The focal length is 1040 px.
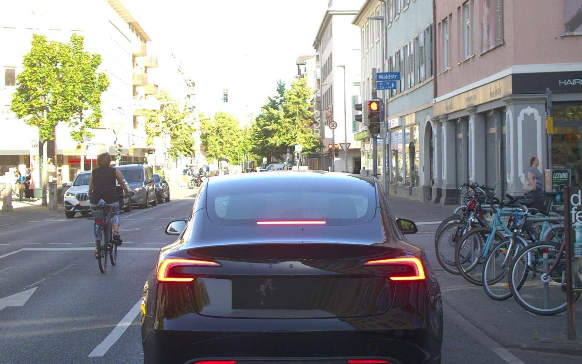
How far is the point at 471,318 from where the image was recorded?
33.6 feet

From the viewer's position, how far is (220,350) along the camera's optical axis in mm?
5688

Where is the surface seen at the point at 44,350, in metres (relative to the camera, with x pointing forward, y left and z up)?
(8.54, 2.01, -1.41)

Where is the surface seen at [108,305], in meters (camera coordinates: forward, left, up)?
(11.43, 1.98, -1.38)

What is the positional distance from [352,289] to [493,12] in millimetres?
26129

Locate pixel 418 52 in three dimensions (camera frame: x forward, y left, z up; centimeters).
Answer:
(4632, -575, 555)

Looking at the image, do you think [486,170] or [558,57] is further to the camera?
[486,170]

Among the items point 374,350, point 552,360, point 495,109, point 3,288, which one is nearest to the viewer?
point 374,350

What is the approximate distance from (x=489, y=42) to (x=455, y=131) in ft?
20.4

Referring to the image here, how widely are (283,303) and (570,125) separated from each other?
22677mm

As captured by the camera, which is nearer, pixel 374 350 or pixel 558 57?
pixel 374 350

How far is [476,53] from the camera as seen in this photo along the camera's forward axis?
34169 mm

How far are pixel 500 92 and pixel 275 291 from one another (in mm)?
24853

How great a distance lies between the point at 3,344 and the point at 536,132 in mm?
20326

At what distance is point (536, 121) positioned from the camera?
27.0 meters

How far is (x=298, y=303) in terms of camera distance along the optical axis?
5.75 metres

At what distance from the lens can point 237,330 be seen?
572cm

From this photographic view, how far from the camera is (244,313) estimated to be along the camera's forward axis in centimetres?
570

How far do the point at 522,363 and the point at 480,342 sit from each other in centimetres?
110

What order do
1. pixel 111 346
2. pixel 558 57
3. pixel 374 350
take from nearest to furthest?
1. pixel 374 350
2. pixel 111 346
3. pixel 558 57

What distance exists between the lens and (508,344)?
28.7 ft

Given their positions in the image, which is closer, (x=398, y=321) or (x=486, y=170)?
(x=398, y=321)

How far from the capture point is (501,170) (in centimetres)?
3237
